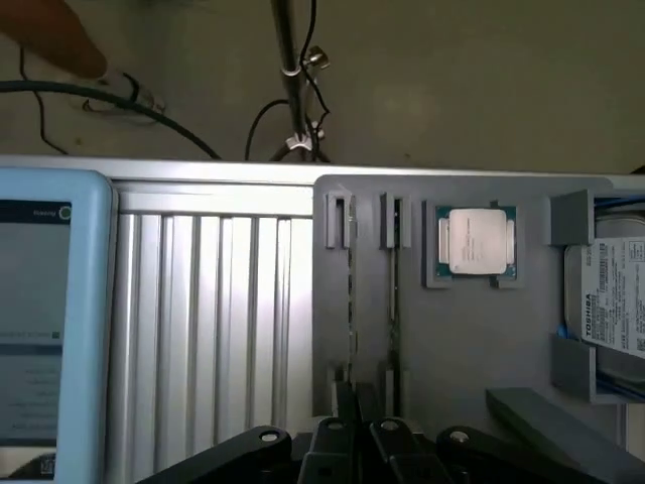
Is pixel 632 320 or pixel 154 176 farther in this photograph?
pixel 154 176

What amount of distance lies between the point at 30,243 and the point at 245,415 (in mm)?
173

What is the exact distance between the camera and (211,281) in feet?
0.89

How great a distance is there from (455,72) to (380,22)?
10.23 inches

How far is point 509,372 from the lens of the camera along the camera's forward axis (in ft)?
0.88

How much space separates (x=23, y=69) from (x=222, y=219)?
1.24 m

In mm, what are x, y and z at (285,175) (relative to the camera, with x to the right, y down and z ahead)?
(-25, -49, 274)

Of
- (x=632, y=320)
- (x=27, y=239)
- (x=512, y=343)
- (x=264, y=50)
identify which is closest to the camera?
(x=632, y=320)

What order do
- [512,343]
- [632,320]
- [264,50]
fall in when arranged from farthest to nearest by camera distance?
[264,50], [512,343], [632,320]

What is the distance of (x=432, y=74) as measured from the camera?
44.97 inches

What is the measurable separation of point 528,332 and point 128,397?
0.27 metres

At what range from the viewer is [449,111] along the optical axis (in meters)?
1.14

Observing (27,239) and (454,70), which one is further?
(454,70)

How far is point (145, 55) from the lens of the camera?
111.4cm

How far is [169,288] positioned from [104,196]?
7.2 cm

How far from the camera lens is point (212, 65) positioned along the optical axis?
1.12m

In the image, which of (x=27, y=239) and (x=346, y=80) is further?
(x=346, y=80)

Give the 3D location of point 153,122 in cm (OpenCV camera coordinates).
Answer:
(-47.2, -34.9, 110.8)

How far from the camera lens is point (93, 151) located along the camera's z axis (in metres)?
1.10

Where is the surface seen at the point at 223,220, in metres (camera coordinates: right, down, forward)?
(-0.068, -0.018, 0.273)

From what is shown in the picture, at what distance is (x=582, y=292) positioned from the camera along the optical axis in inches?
9.66

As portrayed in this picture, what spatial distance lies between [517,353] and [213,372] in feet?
0.68

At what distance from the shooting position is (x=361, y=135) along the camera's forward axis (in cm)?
112.7
